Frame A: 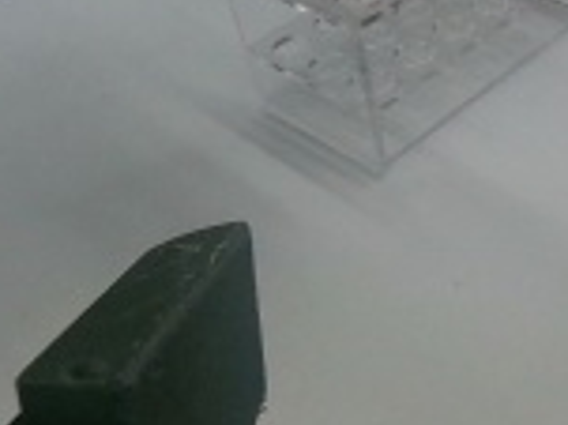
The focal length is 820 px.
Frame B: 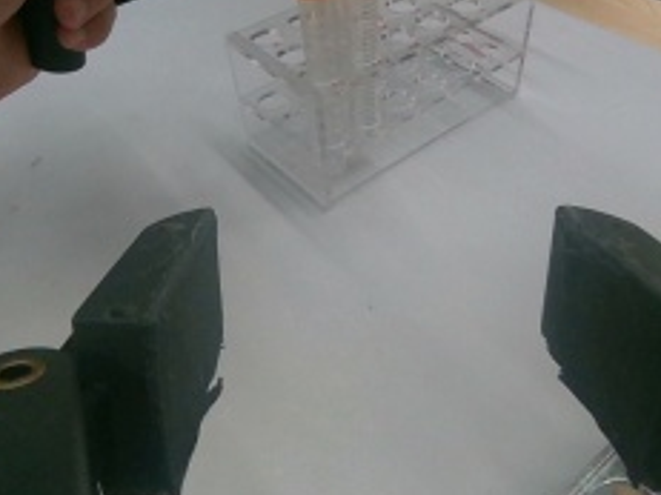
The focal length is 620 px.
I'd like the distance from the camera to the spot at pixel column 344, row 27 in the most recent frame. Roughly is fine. 11 inches
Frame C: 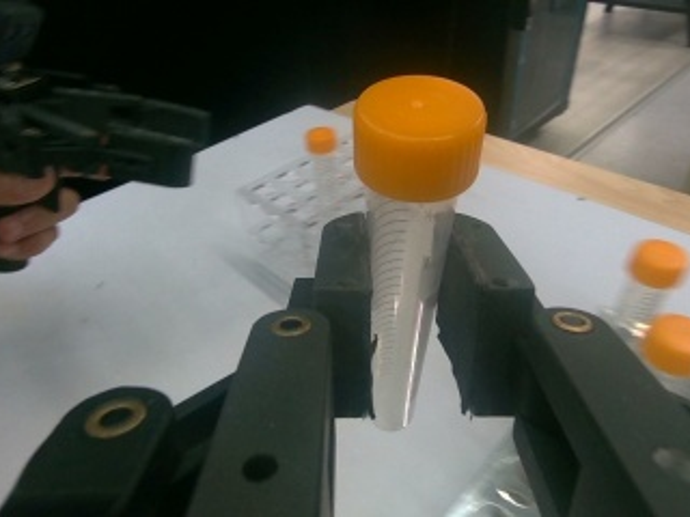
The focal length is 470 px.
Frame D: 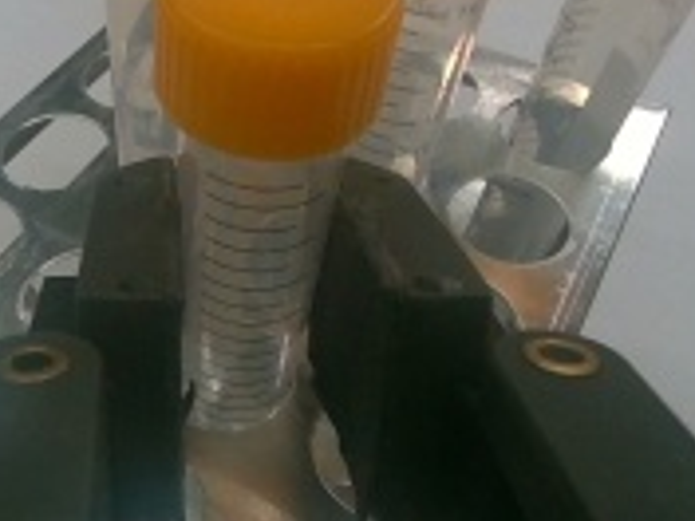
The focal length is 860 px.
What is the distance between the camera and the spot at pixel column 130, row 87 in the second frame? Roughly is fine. 17 inches
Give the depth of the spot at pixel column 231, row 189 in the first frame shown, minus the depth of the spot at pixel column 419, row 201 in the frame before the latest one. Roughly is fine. 11 inches
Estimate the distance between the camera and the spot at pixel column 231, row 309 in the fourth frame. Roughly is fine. 3 inches
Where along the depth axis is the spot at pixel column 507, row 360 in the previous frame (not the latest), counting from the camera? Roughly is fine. 3 inches
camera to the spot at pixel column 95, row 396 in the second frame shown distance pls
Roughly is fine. 3 inches
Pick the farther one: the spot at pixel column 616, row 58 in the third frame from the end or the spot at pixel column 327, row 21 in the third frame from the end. The spot at pixel column 616, row 58 in the third frame from the end
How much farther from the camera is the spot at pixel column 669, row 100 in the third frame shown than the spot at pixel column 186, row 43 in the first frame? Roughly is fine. 69 inches
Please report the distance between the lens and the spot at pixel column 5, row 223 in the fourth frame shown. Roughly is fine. 5 inches
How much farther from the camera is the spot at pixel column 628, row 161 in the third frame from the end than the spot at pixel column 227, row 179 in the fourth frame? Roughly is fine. 11 inches
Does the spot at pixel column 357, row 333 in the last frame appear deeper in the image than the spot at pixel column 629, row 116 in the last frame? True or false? False
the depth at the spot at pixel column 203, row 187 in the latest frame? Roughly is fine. 3 inches
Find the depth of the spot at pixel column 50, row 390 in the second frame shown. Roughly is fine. 3 inches
